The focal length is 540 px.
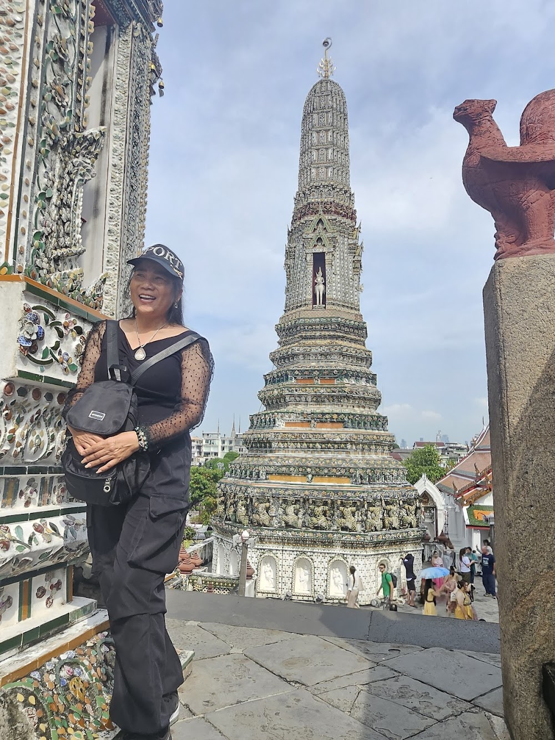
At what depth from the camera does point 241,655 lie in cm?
302

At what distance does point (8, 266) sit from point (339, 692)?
2.37 metres

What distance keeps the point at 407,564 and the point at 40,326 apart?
13.2 metres

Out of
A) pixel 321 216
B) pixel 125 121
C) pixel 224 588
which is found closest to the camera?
pixel 125 121

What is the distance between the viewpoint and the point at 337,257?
61.7ft

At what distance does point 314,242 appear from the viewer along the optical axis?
1892 cm

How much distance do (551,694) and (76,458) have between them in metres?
1.88

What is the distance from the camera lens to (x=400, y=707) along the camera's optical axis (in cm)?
242

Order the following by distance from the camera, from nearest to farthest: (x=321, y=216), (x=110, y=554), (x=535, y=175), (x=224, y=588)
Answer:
(x=110, y=554) → (x=535, y=175) → (x=224, y=588) → (x=321, y=216)

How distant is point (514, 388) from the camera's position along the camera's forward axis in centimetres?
220

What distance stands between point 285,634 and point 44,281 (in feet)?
8.54

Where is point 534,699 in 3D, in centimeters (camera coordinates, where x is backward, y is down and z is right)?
(-202, 123, 96)

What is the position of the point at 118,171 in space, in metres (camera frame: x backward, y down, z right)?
(-3.50, -1.29, -1.03)

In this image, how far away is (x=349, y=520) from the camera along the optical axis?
1395 cm

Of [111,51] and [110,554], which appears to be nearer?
[110,554]

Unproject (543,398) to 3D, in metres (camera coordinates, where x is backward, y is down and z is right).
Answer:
(-2.16, 0.12, 1.07)

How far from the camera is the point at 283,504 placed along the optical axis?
1450 centimetres

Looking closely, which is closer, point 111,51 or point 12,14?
point 12,14

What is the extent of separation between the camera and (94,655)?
225 centimetres

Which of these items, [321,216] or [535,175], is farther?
[321,216]

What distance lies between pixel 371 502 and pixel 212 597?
10.4 m

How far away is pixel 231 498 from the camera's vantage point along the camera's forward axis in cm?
1557

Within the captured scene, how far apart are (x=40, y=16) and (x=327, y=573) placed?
13.7m
